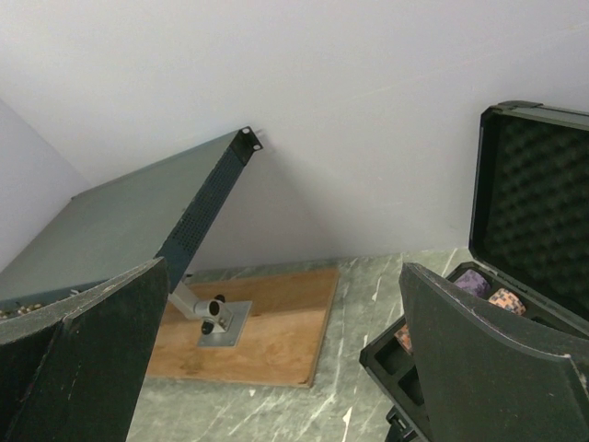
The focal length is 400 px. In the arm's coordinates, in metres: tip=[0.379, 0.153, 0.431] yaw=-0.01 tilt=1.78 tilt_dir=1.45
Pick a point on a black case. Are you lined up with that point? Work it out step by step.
Black case: at (576, 226)
Where the gripper would land if lowered straight down: below the picture
Error right in the picture: about 0.189 m
Error up in the picture: about 0.230 m
Picture right, in the arm's axes = (cos(yaw), sin(yaw)) = (cos(-0.01), sin(-0.01)) = (1.000, -0.010)
Picture up, in the arm's axes = (-sin(yaw), cos(yaw)) = (0.010, 1.000)
Move = error right * picture right + error up * picture up = 0.189 * (1.000, -0.010) + 0.230 * (0.010, 1.000) = (0.191, 0.228) m
Target = tip + move = (0.379, 0.153) + (0.191, 0.228) = (0.570, 0.381) m
Distance to move = sqrt(0.191^2 + 0.228^2) = 0.297 m
Lined up (within 0.02 m)? 0.297 >= 0.02, so no
